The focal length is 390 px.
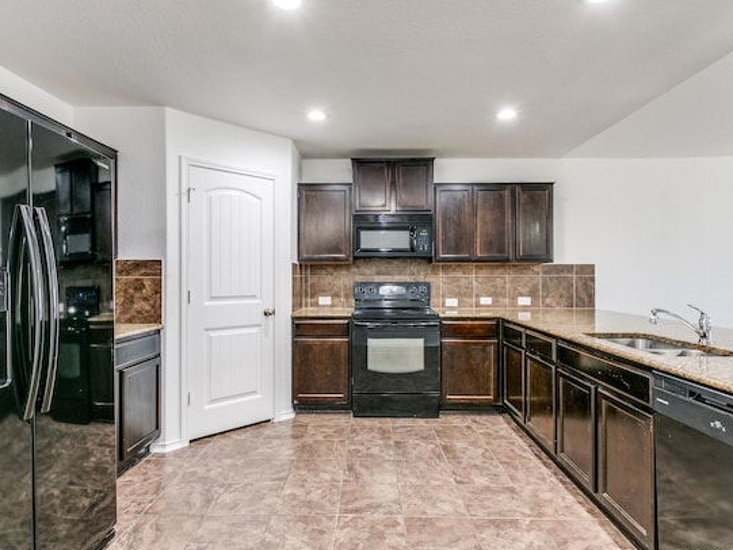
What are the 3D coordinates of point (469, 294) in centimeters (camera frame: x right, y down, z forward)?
(109, 21, 417)

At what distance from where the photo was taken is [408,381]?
3.51 meters

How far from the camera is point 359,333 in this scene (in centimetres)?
351

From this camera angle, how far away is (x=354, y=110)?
287 centimetres

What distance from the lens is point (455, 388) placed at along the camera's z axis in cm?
358

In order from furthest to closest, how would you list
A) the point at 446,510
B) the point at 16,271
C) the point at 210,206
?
the point at 210,206
the point at 446,510
the point at 16,271

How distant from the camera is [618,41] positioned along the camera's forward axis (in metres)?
1.99

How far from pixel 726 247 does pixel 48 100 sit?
6088mm

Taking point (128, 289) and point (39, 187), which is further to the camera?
point (128, 289)

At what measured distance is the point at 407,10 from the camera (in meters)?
1.74

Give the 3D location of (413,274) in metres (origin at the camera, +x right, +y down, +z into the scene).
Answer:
(0.50, -0.01, 4.16)

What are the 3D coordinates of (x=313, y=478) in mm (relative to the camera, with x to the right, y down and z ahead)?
(-331, 1272, 2463)

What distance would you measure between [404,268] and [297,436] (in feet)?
6.37

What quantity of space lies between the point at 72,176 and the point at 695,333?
3.42 m

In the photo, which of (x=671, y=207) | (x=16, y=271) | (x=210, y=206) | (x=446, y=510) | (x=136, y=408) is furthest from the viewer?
(x=671, y=207)

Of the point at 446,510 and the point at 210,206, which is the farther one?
the point at 210,206

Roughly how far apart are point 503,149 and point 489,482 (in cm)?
296

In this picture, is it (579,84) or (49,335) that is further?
(579,84)

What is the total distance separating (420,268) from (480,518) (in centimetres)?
247

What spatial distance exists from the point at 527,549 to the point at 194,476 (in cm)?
195

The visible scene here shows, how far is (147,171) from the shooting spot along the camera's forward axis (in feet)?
9.36

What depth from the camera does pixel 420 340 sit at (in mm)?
3512

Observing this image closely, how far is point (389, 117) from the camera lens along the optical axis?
3003mm
